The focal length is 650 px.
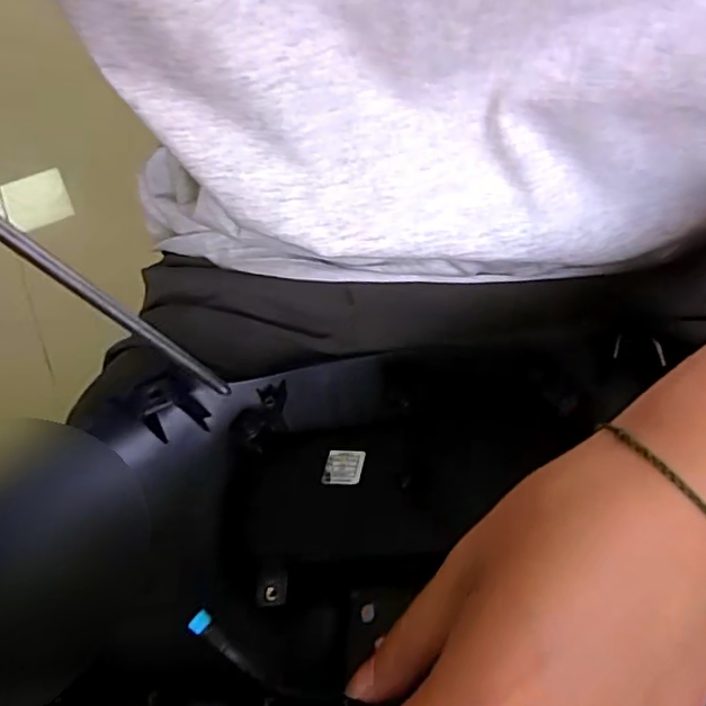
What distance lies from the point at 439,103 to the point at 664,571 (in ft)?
0.559

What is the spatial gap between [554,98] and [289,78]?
91 millimetres

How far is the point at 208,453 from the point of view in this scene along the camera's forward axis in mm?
329

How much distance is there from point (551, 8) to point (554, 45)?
0.053ft

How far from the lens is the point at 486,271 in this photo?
28.7 cm

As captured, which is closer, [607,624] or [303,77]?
[607,624]

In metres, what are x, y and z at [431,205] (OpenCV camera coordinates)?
(0.031, -0.058, 0.244)

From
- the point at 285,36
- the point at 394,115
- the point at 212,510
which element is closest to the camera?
the point at 285,36

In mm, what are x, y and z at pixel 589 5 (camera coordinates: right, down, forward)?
(73, -108, 185)

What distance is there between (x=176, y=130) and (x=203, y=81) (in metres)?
0.024

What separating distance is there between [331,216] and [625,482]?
14.0cm

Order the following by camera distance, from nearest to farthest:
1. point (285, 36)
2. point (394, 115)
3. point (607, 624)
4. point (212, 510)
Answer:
point (607, 624)
point (285, 36)
point (394, 115)
point (212, 510)

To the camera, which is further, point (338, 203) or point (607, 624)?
point (338, 203)

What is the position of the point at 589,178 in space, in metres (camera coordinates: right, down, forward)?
(0.093, -0.069, 0.240)

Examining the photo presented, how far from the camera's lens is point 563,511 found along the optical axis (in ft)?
0.589

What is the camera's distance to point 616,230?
254mm

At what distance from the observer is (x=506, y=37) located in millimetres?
200

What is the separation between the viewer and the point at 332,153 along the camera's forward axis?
242 mm

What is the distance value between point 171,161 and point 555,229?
0.237 metres

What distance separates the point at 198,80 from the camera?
224 millimetres

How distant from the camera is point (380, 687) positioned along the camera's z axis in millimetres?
215

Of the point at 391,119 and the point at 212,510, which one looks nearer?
the point at 391,119

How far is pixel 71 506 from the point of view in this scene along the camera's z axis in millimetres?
331
